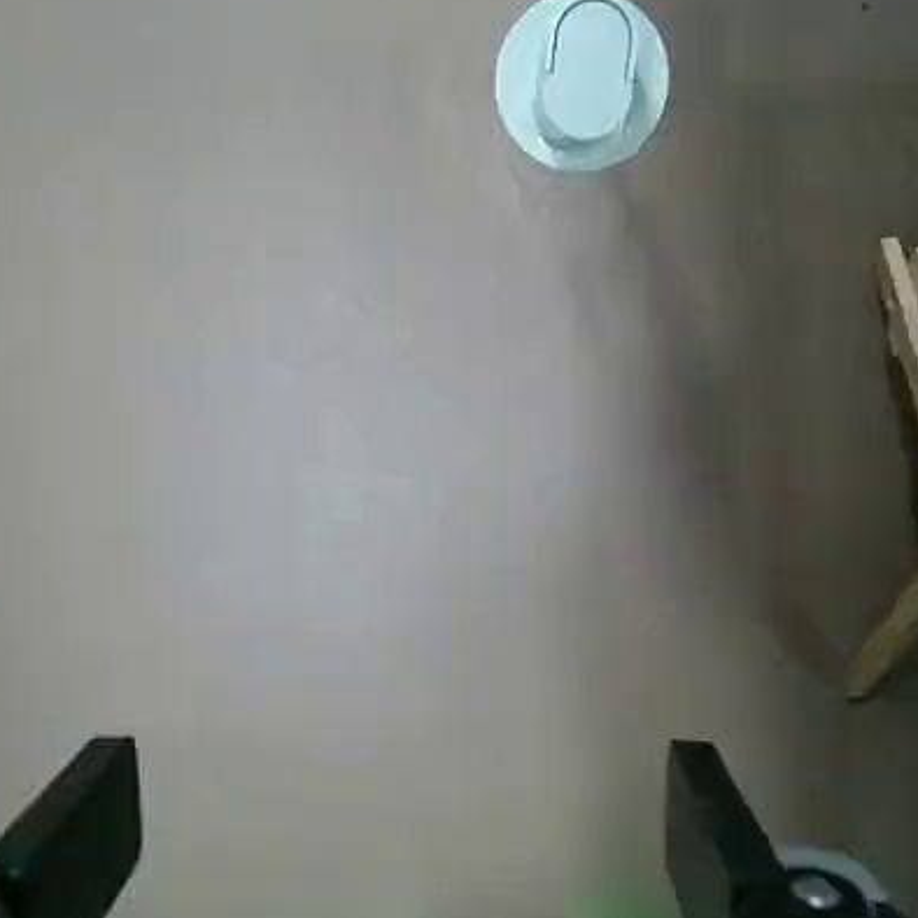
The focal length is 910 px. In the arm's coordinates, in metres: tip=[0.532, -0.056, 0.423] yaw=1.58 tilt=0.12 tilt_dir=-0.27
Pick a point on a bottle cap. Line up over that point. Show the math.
Bottle cap: at (578, 78)
Where the gripper would land: (477, 378)
Error right in the picture ≈ 0.040 m
Error up in the picture ≈ 0.138 m
Picture right, in the arm's axes = (cos(yaw), sin(yaw)) = (cos(1.58), sin(1.58)) = (-0.009, 1.000)
Picture up, in the arm's axes = (-sin(yaw), cos(yaw)) = (-1.000, -0.009)
Move = error right · picture right + error up · picture up = 0.040 · (-0.009, 1.000) + 0.138 · (-1.000, -0.009) = (-0.138, 0.039) m
Goal = tip + move = (0.532, -0.056) + (-0.138, 0.039) = (0.394, -0.017) m
Distance to move = √((-0.138)² + 0.039²) = 0.143 m
Lined up before moving (within 0.02 m)? 0.143 ≥ 0.02, so no
